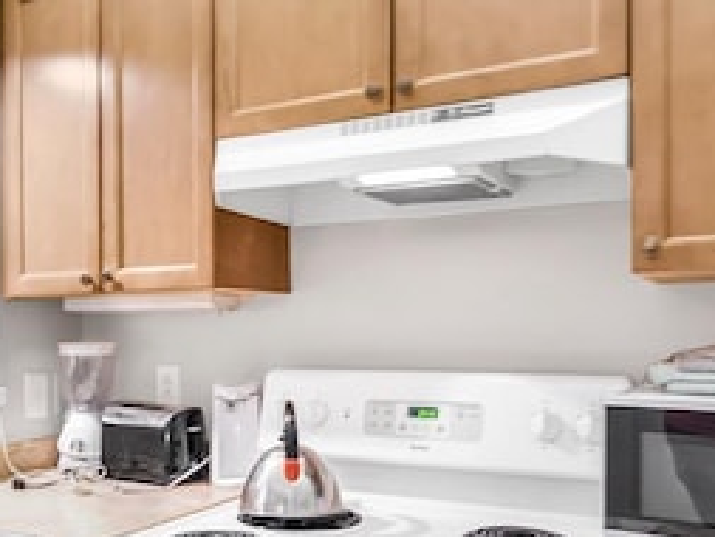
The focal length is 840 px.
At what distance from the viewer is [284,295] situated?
2.12 meters

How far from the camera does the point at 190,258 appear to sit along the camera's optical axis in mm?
1858

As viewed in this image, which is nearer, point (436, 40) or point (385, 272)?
point (436, 40)

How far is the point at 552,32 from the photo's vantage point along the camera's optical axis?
5.18 feet

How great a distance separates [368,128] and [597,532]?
2.92 ft

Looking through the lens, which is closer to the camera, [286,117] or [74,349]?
[286,117]

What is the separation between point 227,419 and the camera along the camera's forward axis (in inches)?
80.7

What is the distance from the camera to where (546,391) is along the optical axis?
5.71 feet

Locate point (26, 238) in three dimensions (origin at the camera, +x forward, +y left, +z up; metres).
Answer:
(2.05, 0.84, 0.07)

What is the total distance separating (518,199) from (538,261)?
0.45 feet

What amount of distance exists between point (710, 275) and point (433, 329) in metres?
0.64

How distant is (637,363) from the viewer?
1.77 meters

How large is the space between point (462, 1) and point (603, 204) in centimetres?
50

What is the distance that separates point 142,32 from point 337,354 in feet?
2.89

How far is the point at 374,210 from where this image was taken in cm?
201

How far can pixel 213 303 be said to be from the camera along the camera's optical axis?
6.93 ft

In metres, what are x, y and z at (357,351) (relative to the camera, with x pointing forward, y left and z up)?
(2.03, 0.01, -0.21)

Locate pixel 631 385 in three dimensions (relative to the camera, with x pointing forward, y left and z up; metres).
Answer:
(1.70, -0.52, -0.23)

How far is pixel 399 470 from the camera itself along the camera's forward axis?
190 cm

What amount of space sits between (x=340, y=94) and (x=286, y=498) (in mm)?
812
